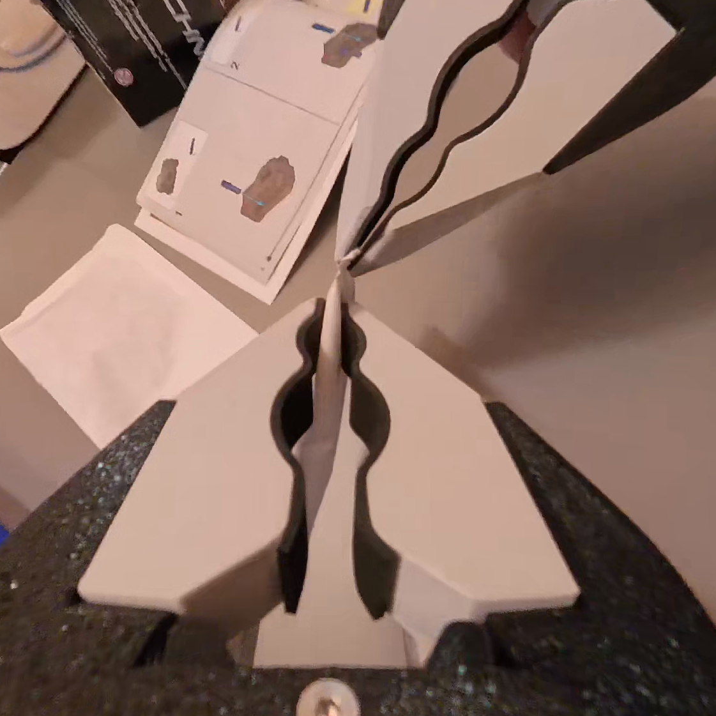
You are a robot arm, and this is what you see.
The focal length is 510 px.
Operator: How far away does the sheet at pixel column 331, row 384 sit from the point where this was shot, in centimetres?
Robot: 13.1 cm
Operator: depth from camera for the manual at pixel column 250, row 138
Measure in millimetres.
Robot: 303 mm
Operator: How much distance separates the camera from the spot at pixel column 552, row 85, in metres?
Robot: 0.135 m
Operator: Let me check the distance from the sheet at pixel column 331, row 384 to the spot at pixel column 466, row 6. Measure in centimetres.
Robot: 10.2 cm
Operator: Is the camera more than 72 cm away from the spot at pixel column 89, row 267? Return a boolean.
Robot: False
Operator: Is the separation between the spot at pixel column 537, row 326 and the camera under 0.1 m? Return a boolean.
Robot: False
